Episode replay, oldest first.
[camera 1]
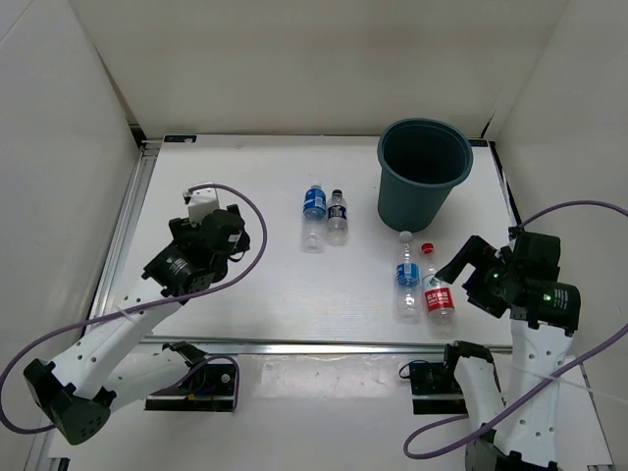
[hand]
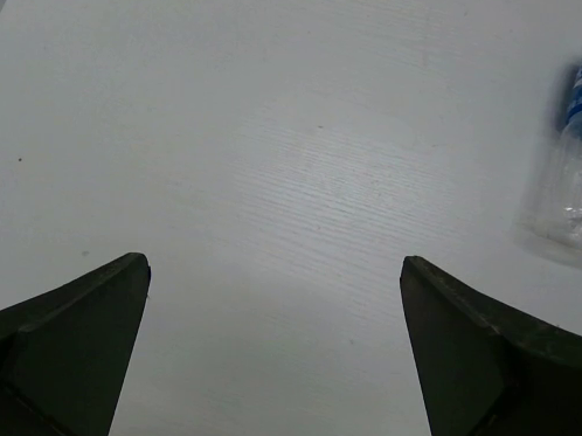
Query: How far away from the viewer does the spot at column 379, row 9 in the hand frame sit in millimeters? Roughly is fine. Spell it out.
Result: four hundred one millimetres
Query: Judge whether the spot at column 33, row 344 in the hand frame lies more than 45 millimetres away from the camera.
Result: yes
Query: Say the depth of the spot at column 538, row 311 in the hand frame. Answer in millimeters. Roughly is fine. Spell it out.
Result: three hundred sixty millimetres
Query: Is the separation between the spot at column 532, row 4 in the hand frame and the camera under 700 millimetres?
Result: yes
